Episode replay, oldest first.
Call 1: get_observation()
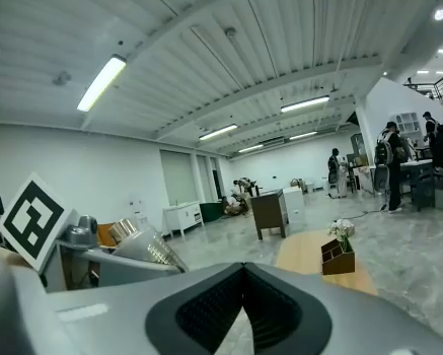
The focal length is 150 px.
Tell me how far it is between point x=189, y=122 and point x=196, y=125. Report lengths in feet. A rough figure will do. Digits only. 2
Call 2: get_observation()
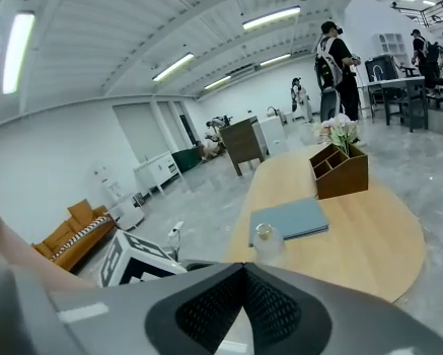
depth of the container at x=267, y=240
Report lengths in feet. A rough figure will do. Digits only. 1
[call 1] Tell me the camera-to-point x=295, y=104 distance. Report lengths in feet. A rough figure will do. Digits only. 10
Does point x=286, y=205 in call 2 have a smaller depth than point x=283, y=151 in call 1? Yes.
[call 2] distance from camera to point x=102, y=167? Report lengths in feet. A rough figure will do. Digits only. 9
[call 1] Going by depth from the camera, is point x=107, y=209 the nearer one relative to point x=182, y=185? Yes.
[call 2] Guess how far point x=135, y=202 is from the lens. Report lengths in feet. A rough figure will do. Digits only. 11
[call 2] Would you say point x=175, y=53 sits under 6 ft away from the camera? No.
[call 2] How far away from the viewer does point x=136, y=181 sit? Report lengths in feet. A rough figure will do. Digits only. 12
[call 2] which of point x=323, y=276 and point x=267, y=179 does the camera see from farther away point x=267, y=179
